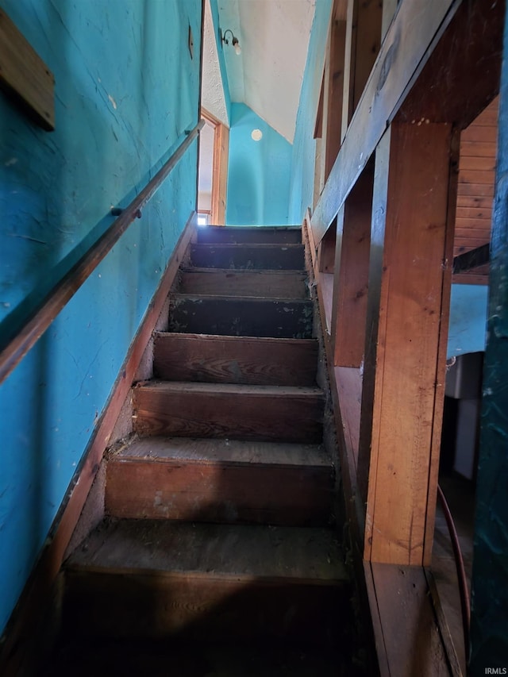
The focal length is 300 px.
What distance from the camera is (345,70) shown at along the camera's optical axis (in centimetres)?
121

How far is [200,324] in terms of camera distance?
5.31 ft

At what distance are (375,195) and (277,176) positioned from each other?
4.70 metres

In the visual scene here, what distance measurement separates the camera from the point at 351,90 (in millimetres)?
1132

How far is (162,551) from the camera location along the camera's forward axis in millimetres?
875

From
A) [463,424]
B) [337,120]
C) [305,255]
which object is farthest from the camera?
[463,424]

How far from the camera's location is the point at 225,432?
3.94ft

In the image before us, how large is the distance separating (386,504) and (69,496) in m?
0.85

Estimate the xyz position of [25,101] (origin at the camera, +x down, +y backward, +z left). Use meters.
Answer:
(-0.49, -0.62, 0.47)

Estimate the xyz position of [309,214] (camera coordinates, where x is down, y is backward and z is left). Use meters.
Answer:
(-0.90, -2.19, -0.40)

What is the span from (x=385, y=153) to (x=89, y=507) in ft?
4.27

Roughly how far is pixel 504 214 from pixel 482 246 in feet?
7.31

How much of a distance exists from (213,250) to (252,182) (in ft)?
11.9

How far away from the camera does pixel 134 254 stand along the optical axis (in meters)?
1.25

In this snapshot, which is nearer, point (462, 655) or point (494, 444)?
point (494, 444)

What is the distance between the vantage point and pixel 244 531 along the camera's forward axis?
38.0 inches

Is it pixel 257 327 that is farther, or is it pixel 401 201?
pixel 257 327

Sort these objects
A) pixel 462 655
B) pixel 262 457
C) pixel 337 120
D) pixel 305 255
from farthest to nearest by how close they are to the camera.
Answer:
pixel 305 255
pixel 337 120
pixel 262 457
pixel 462 655

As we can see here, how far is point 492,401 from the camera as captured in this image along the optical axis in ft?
1.23

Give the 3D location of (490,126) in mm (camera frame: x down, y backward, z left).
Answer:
(-882, -1256, -986)

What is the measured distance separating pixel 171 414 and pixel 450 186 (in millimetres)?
1149

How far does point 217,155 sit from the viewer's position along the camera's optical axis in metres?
4.56

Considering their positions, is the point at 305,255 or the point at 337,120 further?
the point at 305,255
